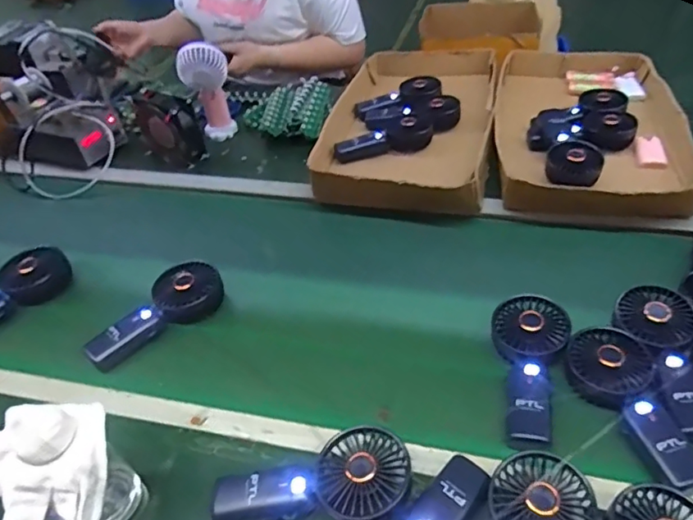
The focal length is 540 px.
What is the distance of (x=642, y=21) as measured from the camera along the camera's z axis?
2310mm

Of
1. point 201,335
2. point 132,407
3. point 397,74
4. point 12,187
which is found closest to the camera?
point 132,407

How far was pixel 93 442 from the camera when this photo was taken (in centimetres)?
44.9

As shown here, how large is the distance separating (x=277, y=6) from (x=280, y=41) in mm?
77

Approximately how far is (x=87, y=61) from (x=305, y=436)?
80.5 centimetres

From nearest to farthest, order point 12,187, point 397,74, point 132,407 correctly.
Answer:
point 132,407 < point 12,187 < point 397,74

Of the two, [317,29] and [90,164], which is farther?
[317,29]

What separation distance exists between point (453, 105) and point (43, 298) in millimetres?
731

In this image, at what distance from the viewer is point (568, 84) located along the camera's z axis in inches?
41.88

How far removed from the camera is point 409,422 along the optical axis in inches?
22.83

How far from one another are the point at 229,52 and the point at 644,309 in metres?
1.002

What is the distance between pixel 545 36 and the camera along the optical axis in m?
1.853

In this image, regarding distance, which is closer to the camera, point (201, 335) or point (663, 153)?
point (201, 335)

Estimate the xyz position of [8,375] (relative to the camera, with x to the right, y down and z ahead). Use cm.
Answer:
(-39.9, 13.7, 66.7)

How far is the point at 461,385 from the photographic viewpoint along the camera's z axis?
0.598 m

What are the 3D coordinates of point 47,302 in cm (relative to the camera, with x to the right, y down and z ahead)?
(-40.2, 5.7, 75.6)

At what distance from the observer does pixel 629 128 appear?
0.866 m

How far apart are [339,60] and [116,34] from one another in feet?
1.661

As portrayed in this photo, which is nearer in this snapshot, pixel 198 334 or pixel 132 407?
pixel 132 407

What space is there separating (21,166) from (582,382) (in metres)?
0.950

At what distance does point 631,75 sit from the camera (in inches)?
41.02

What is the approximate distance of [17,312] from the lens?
0.742 meters

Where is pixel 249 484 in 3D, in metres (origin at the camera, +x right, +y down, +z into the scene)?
(-0.087, 0.203, 0.497)
